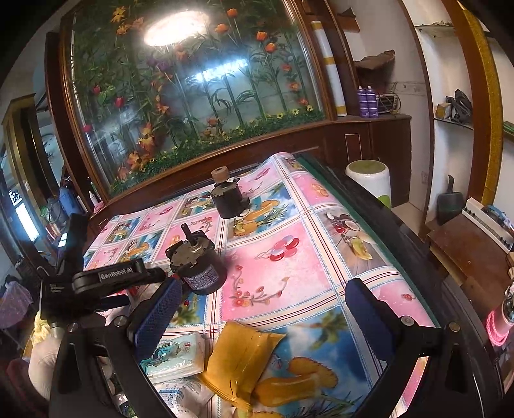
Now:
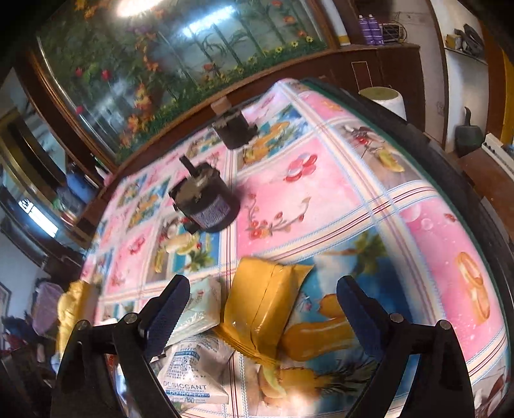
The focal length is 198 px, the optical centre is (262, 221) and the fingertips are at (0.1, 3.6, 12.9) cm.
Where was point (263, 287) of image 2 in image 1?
[243, 347]
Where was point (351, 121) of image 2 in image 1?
[333, 208]
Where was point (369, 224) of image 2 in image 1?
[335, 304]
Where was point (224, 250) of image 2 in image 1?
[210, 311]
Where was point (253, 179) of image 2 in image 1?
[241, 252]
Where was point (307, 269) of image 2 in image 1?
[280, 336]
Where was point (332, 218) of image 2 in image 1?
[305, 297]
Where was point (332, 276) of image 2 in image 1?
[300, 343]
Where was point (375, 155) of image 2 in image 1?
[348, 244]
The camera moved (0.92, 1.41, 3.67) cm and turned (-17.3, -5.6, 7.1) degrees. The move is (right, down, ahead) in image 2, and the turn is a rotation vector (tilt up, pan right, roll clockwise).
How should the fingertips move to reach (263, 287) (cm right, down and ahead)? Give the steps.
Match in image 1: (243, 347)
Lens distortion: too large to triangulate
Estimated depth ≈ 12.9 cm
Right of the camera = (x - centre x) · depth / focal length = (263 - 262) · 12.9 / 198 = 0.1 cm
Down from the camera = (y - centre y) · depth / focal length = (287 - 221) · 12.9 / 198 = 4.3 cm
Offset = (right, down, depth) - fingertips = (0.1, 4.3, 12.9) - (0.1, 3.6, 12.9) = (0.0, 0.7, 0.0) cm
Between the fingers? yes
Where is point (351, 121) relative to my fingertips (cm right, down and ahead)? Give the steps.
Match in image 1: (333, 208)
Lens distortion: too large to triangulate
Estimated depth ≈ 21.4 cm
Right of the camera ≈ 11.5 cm
Down from the camera ≈ -12.9 cm
Offset = (right, down, depth) - fingertips = (11.5, -12.9, 21.4) - (0.1, 3.6, 12.9) = (11.4, -16.5, 8.5) cm
Between the fingers? no
